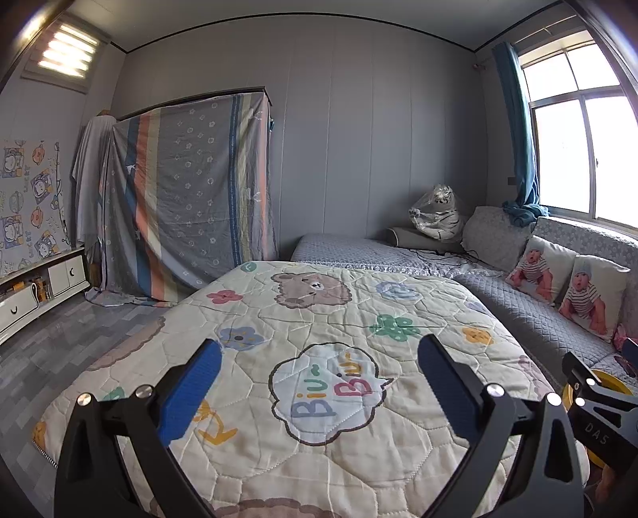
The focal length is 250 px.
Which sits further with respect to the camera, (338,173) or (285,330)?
(338,173)

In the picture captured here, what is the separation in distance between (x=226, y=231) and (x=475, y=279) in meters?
1.634

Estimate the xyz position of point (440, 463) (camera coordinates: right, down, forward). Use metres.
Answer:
(0.112, 0.178, 0.153)

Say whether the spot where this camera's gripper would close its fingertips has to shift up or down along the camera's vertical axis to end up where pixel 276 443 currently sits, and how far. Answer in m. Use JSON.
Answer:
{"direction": "down", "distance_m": 0.129}

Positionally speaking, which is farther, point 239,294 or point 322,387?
point 239,294

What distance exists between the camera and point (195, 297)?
1.663ft

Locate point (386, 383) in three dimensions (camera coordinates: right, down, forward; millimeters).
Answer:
(88, 146, 287)

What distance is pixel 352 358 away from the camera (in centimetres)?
34.2

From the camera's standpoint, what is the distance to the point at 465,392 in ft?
0.221

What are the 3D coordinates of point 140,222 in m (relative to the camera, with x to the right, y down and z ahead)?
(-1.439, -0.387, 1.555)

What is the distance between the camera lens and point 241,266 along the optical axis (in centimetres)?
75.3

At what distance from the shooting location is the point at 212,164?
1.504 m

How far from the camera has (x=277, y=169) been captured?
202.6 centimetres

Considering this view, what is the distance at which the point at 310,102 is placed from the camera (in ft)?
6.078

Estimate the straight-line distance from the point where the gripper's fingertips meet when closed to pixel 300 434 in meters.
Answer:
0.147

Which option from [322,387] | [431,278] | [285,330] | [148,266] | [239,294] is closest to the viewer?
[322,387]

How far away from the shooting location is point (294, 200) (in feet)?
6.942

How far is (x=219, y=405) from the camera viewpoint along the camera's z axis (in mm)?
229

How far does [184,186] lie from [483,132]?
116.48 inches

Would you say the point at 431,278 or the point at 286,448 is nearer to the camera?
the point at 286,448

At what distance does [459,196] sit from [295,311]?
7.748 feet

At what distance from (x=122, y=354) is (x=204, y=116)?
1.774 meters

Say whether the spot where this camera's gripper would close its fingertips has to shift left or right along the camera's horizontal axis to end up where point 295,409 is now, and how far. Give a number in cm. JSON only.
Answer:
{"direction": "left", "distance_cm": 2.7}

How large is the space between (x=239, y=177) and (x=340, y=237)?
3.246ft

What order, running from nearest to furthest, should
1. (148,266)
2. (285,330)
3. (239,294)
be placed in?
(285,330) < (239,294) < (148,266)

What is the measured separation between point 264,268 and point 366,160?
5.705ft

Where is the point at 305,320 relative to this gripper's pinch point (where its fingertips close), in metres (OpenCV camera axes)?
(-0.026, 0.058, 0.318)
